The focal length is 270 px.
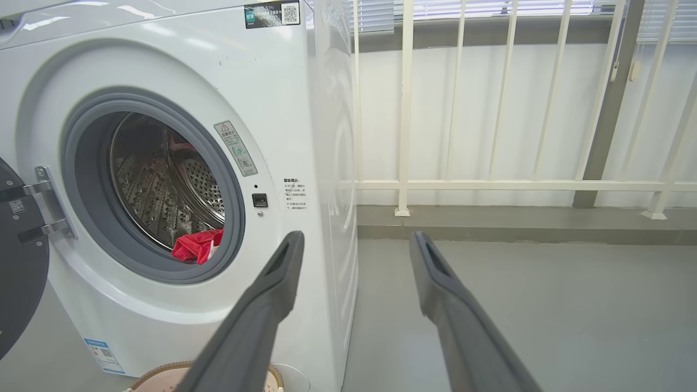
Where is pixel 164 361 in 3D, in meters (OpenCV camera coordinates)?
(-0.374, 0.346, 0.532)

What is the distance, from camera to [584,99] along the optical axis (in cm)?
98.2

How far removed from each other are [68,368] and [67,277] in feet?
1.196

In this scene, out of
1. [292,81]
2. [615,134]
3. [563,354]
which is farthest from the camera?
[615,134]

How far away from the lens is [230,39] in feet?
1.013

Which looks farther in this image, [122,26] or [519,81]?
[519,81]

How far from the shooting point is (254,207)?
400 mm

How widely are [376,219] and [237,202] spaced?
33.95 inches

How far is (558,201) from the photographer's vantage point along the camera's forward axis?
1195mm

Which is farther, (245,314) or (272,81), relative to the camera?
(272,81)

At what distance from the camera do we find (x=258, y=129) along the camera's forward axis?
13.39 inches

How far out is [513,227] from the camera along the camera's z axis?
107.5cm

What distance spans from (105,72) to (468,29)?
1.114m

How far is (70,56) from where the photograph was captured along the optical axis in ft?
1.148

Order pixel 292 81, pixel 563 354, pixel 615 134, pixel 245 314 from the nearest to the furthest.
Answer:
1. pixel 245 314
2. pixel 292 81
3. pixel 563 354
4. pixel 615 134

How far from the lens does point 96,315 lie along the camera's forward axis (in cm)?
51.6

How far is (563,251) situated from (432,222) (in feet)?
1.615

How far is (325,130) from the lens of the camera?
38.4 centimetres

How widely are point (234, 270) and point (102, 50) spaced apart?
1.211 feet

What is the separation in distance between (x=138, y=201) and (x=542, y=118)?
4.547 ft

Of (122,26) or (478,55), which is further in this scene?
(478,55)

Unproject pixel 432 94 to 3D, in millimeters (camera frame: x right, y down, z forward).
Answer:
(354, -407, 1079)

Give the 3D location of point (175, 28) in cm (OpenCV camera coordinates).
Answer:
(-20.5, -20.1, 31.3)
